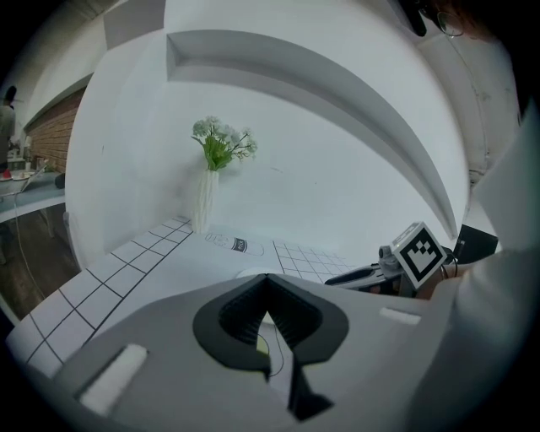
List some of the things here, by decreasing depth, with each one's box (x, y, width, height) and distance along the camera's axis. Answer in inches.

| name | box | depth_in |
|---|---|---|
| white vase | [192, 170, 27, 64] | 14.3 |
| white flower bouquet | [192, 116, 65, 55] | 11.8 |

